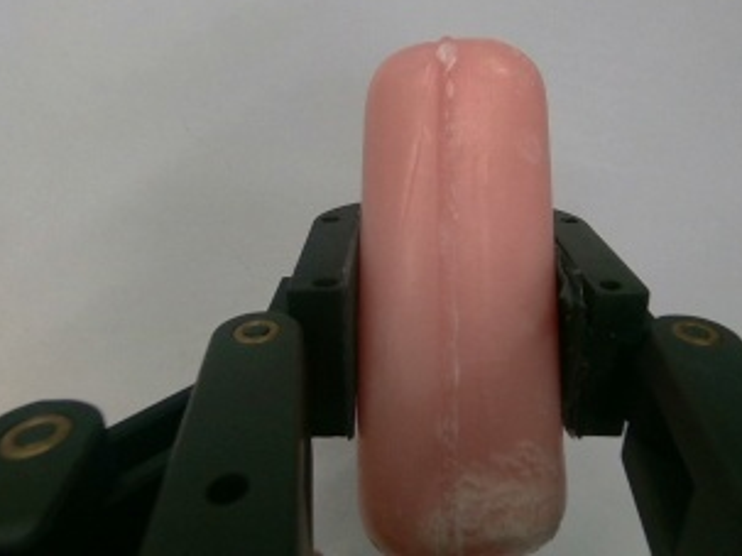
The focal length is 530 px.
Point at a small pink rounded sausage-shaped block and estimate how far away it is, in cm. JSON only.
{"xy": [459, 429], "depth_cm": 6.6}
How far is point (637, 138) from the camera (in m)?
0.18
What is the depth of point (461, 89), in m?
0.07
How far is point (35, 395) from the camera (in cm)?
14.7
